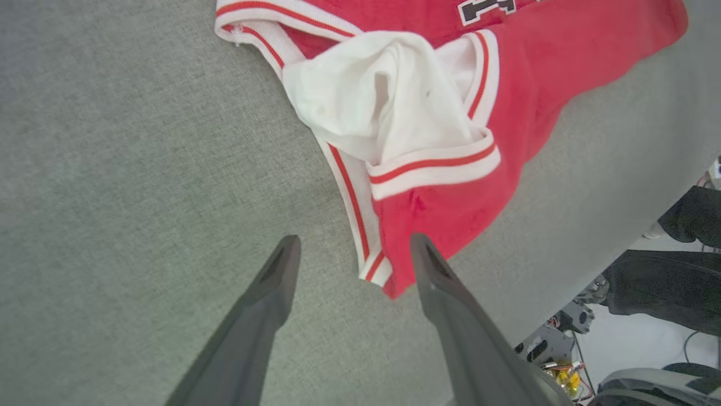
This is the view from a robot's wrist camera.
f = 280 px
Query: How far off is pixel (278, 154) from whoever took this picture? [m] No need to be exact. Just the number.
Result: 0.15
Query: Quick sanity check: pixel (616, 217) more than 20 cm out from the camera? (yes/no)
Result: yes
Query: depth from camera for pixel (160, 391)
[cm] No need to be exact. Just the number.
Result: 13
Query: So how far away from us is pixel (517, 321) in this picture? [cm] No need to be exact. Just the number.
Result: 21
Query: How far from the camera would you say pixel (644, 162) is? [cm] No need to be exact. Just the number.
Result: 28
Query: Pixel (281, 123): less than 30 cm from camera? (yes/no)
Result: yes
